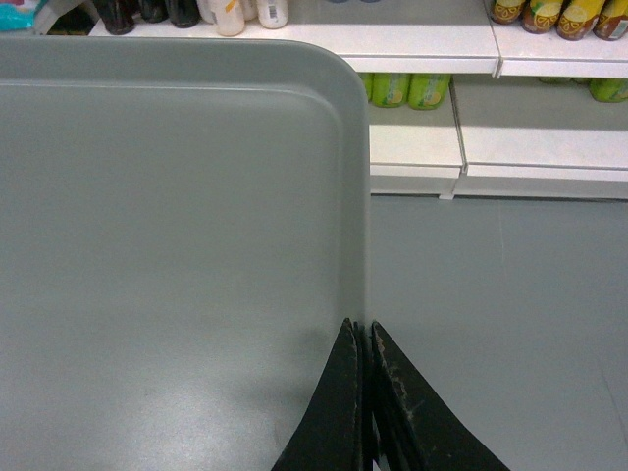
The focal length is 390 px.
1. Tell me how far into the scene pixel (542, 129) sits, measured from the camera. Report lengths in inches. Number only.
41.1
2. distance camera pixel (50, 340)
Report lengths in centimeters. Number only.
10.7
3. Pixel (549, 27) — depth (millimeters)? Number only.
837
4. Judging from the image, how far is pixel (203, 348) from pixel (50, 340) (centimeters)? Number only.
4.3
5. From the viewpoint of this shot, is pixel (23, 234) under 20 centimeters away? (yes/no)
yes
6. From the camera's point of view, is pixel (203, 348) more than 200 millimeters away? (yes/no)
no
